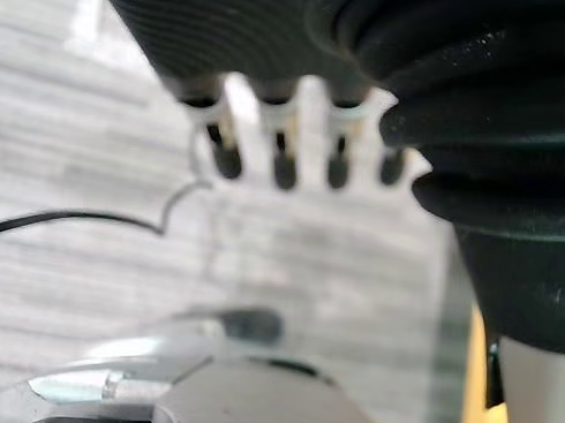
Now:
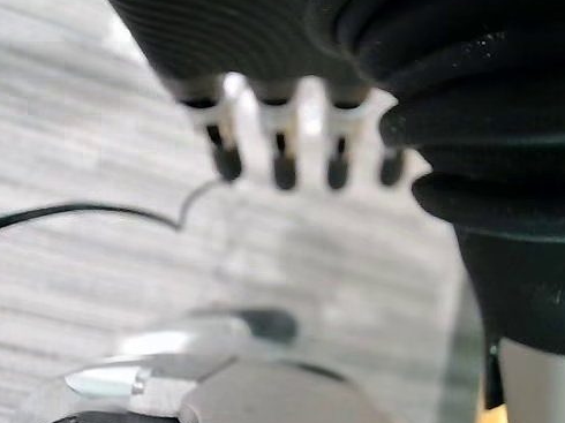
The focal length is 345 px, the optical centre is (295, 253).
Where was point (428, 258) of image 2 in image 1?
[410, 248]
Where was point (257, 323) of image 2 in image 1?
[241, 324]
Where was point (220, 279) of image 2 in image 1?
[201, 281]
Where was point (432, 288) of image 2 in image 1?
[416, 277]
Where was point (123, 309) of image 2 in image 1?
[103, 318]
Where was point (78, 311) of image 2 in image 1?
[56, 323]
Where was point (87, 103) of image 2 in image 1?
[51, 108]
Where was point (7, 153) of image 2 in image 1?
out of view
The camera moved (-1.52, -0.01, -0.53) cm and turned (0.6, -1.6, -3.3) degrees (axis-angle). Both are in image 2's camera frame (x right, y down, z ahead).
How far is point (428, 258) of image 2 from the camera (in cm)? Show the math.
Match in image 1: (410, 248)
Lens distortion: small
Corrected for the turn = (410, 248) rotated by (-0.6, 1.6, 3.3) degrees = (421, 259)
Parallax in x = 421 − 428 = -7 px, too small to triangulate
Depth ≈ 64.5 cm
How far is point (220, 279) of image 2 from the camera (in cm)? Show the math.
Match in image 1: (201, 281)
Lens distortion: small
Corrected for the turn = (201, 281) rotated by (-0.6, 1.6, 3.3) degrees = (210, 279)
Parallax in x = 210 − 220 = -10 px
Pixels from centre = 210 − 295 = -85 px
Depth = (focal length × move right − pixels from centre × move ahead) / parallax = (345 × (-1.52) − (-85) × (-0.53)) / (-10) = (-524.4 − 45.05) / (-10) = -569.45 / (-10) = 56.9 cm
